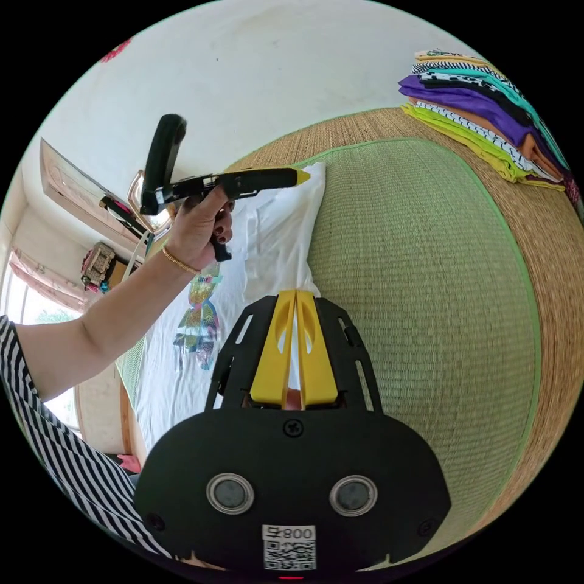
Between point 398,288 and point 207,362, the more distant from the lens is point 207,362.
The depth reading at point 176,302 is 0.353 m.
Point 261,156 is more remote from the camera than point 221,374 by 0.366 m.
